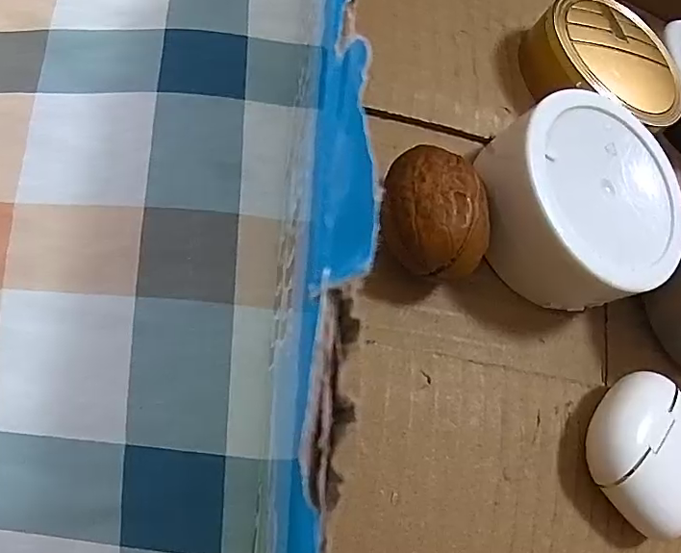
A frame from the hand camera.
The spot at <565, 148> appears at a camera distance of 17.0 centimeters.
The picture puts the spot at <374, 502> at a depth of 16.2 centimeters.
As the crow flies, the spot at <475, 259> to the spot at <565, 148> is 4.6 centimeters.
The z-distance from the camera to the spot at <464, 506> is 16.7 centimeters.
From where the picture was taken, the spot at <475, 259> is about 17.1 centimeters away.
